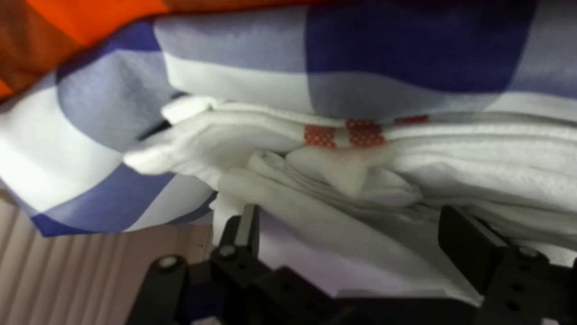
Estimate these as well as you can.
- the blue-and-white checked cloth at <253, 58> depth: 9.0 centimeters
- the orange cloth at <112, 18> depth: 10.2 centimeters
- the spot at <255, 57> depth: 8.9 centimeters
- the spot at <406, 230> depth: 13.6 centimeters
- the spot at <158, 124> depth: 12.6 centimeters
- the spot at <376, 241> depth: 13.0 centimeters
